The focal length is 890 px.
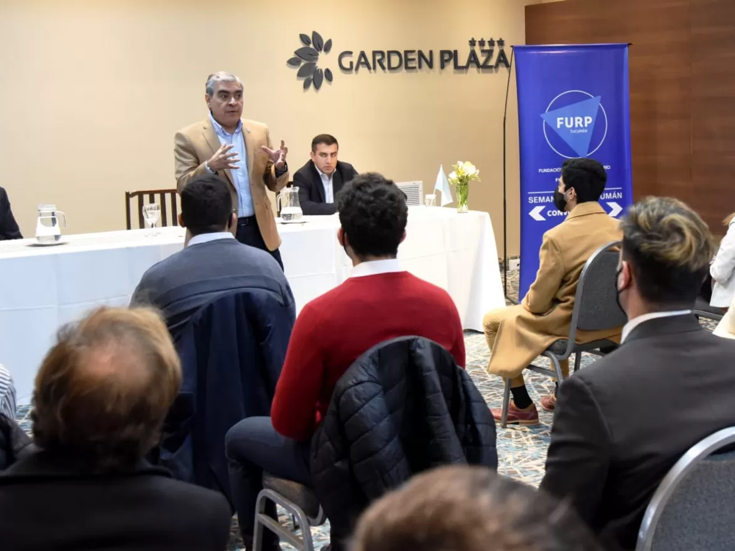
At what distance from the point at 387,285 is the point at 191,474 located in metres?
1.02

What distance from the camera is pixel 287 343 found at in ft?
9.16

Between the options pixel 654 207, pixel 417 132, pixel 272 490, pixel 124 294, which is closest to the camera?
pixel 654 207

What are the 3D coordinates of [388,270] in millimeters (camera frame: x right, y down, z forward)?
(52, -13, 2238)

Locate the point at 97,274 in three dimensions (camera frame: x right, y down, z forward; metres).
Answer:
(-1.32, 0.00, 4.42)

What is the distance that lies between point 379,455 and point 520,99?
4.88 meters

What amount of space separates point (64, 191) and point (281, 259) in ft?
8.78

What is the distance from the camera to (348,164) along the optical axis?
636 centimetres

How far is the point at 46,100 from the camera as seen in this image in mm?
6591

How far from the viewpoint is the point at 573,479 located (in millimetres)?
1494

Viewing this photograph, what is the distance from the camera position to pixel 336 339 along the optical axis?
2.12m

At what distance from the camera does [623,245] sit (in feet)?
5.74

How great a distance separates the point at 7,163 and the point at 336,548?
524 cm

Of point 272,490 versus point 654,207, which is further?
point 272,490

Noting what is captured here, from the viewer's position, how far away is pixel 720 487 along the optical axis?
1485 mm

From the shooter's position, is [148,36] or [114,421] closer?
[114,421]

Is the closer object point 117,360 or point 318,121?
point 117,360

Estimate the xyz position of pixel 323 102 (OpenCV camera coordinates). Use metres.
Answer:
(-0.38, -1.48, 7.64)

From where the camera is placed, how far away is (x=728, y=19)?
6.64 m

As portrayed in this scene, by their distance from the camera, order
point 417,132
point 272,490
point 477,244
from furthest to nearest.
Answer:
point 417,132, point 477,244, point 272,490

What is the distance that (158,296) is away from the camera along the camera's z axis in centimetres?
271

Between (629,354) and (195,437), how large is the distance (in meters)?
1.62

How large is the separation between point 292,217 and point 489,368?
1862 mm
